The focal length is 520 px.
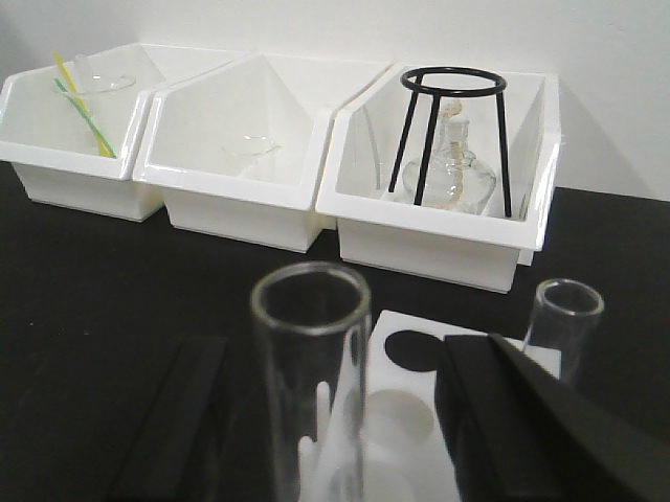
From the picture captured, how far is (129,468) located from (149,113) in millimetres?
406

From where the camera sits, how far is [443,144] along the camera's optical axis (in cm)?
41.9

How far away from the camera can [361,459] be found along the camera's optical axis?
13.7 cm

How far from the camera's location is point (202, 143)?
1.580ft

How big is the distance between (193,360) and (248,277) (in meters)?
0.303

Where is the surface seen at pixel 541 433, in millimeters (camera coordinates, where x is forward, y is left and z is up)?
(81, -32, -31)

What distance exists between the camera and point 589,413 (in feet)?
0.258

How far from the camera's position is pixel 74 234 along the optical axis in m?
0.453

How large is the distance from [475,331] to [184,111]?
0.303 meters

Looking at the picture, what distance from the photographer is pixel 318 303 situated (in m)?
0.112

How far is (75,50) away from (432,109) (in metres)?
0.509

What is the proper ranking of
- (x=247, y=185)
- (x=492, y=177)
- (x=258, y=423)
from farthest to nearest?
1. (x=492, y=177)
2. (x=247, y=185)
3. (x=258, y=423)

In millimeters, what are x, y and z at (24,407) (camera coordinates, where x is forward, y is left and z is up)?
(288, 171, -95)

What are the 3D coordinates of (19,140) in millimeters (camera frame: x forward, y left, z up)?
(479, 289, 87)

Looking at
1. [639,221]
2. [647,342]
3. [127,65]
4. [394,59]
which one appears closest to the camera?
[647,342]

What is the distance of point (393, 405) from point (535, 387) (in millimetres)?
86

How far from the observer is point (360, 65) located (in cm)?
54.5

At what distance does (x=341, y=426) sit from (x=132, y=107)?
1.511ft

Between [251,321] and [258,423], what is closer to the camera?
[258,423]

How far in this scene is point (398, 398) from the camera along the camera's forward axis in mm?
168

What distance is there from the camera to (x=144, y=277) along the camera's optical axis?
39.7 cm

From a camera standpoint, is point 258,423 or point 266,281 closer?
point 266,281

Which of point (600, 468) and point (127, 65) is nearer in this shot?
point (600, 468)
